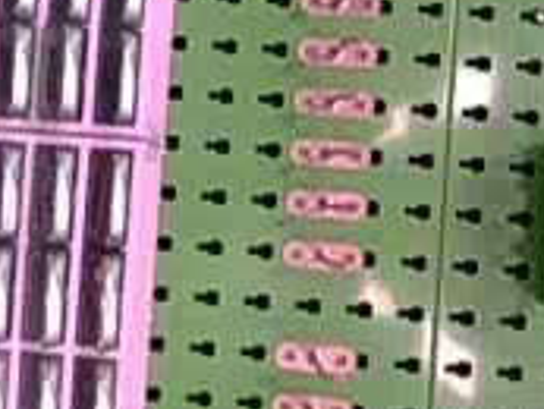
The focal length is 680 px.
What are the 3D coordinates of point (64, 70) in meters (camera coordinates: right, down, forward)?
(-0.159, -0.102, 0.501)

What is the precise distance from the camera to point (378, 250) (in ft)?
2.237

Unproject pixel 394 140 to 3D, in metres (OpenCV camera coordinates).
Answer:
(0.117, -0.064, 0.679)

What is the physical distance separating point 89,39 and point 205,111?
0.179 meters

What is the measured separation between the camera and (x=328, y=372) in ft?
2.239

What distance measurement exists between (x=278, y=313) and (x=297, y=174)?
137 mm

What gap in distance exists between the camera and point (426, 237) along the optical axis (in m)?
0.684

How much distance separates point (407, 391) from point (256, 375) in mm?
147

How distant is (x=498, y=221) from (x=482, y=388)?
0.162 metres

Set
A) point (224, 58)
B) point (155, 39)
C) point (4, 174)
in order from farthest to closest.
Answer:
point (224, 58) > point (155, 39) > point (4, 174)

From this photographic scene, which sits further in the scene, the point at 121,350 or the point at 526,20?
the point at 526,20

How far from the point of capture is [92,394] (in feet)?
1.709

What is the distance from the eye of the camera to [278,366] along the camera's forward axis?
26.77 inches

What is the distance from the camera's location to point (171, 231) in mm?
668

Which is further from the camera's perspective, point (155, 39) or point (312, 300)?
point (312, 300)

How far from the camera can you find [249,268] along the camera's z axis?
2.215 ft

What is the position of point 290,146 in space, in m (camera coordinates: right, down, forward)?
(0.016, -0.058, 0.673)

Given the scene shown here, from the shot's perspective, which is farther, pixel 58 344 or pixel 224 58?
pixel 224 58

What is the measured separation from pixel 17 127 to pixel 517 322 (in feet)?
1.679

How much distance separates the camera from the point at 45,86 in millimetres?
507

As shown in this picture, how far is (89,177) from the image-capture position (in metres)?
0.510

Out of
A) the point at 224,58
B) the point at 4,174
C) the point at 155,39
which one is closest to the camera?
the point at 4,174

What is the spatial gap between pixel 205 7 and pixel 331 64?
13.7cm
